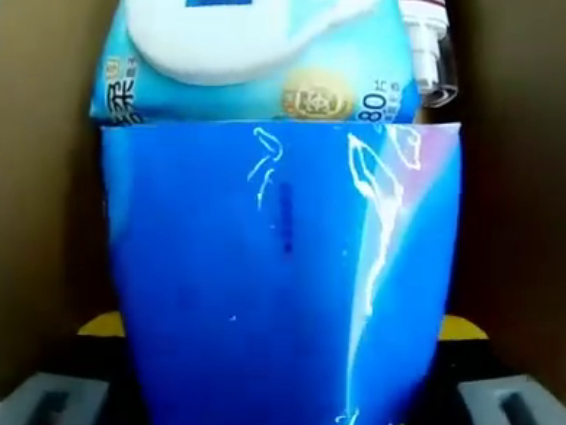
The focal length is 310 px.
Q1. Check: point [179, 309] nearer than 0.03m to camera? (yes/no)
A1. no

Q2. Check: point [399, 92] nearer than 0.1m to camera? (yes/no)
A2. yes

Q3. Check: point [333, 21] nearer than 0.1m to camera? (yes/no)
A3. yes

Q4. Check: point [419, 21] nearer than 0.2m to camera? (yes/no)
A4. yes

